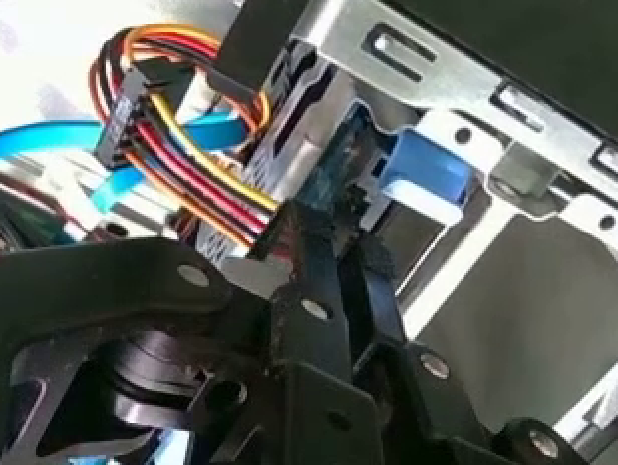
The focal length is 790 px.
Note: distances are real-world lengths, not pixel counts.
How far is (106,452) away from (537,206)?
0.100 m

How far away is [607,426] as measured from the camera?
0.560 ft

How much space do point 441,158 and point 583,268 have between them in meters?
0.085

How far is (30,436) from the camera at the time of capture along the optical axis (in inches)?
3.59

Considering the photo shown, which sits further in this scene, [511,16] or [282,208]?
[282,208]

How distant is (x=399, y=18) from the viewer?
12.9cm

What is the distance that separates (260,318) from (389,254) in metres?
0.044

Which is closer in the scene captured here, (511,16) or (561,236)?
(511,16)

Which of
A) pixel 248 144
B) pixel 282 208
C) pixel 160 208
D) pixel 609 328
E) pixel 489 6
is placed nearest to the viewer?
pixel 489 6

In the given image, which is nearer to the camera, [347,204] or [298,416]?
[298,416]

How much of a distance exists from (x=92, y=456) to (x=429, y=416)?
47 mm

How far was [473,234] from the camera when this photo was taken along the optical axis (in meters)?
0.166

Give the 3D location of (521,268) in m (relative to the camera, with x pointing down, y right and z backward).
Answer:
(0.012, 0.068, -0.258)

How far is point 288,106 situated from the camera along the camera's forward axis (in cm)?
20.7

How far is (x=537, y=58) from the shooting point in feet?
0.426

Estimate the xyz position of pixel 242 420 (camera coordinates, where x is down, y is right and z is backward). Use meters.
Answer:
(0.024, -0.008, -0.097)

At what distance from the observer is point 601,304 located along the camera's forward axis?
0.200 meters

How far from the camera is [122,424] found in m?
0.105

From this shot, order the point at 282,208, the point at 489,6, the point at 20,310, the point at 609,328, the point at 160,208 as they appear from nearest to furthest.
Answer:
the point at 20,310
the point at 489,6
the point at 282,208
the point at 609,328
the point at 160,208

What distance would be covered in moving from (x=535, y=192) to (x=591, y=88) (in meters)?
0.037

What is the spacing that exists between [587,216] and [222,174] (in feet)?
0.240

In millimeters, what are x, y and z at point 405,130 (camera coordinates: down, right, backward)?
(-19, 18, -156)

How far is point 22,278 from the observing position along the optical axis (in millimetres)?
90
